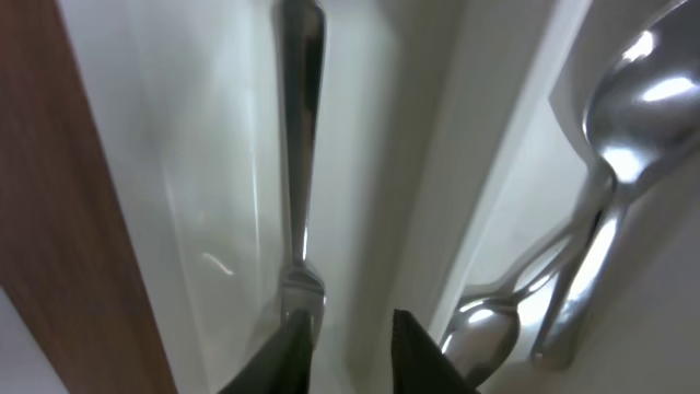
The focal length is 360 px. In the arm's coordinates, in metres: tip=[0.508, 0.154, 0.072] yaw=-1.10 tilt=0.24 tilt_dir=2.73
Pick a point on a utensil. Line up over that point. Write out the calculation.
Utensil: pixel (302, 290)
Going straight down, the gripper lands at: (379, 183)
Offset right in the image: about -0.039 m
Offset up in the image: about -0.070 m
Image right, in the arm's axes = (cos(yaw), sin(yaw)) = (cos(-1.10), sin(-1.10)) = (0.454, -0.891)
Image up, in the arm's axes = (-sin(yaw), cos(yaw)) = (0.891, 0.454)
Move = offset right * image right + offset up * image up = -0.039 * (0.454, -0.891) + (-0.070) * (0.891, 0.454) = (-0.080, 0.003) m
Target = tip + move = (0.508, 0.154) + (-0.080, 0.003) = (0.428, 0.157) m
Distance to move = sqrt((-0.080)^2 + 0.003^2) = 0.080 m
Already lined up (within 0.02 m)? 0.080 >= 0.02, so no
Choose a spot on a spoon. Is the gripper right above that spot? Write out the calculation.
Spoon: pixel (482, 333)
Going straight down, the gripper lands at: (379, 183)
Offset right in the image: about 0.060 m
Offset up in the image: about -0.081 m
Image right, in the arm's axes = (cos(yaw), sin(yaw)) = (cos(-1.10), sin(-1.10)) = (0.454, -0.891)
Image up, in the arm's axes = (-sin(yaw), cos(yaw)) = (0.891, 0.454)
Move = offset right * image right + offset up * image up = 0.060 * (0.454, -0.891) + (-0.081) * (0.891, 0.454) = (-0.045, -0.090) m
Target = tip + move = (0.508, 0.154) + (-0.045, -0.090) = (0.463, 0.064) m
Distance to move = sqrt((-0.045)^2 + (-0.090)^2) = 0.101 m
Lined up (within 0.02 m)? 0.101 >= 0.02, so no
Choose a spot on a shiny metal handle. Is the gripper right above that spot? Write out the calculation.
Shiny metal handle: pixel (558, 337)
Going straight down, the gripper lands at: (379, 183)
Offset right in the image: about 0.098 m
Offset up in the image: about -0.081 m
Image right, in the arm's axes = (cos(yaw), sin(yaw)) = (cos(-1.10), sin(-1.10)) = (0.454, -0.891)
Image up, in the arm's axes = (-sin(yaw), cos(yaw)) = (0.891, 0.454)
Move = offset right * image right + offset up * image up = 0.098 * (0.454, -0.891) + (-0.081) * (0.891, 0.454) = (-0.028, -0.124) m
Target = tip + move = (0.508, 0.154) + (-0.028, -0.124) = (0.480, 0.030) m
Distance to move = sqrt((-0.028)^2 + (-0.124)^2) = 0.127 m
Lined up (within 0.02 m)? 0.127 >= 0.02, so no
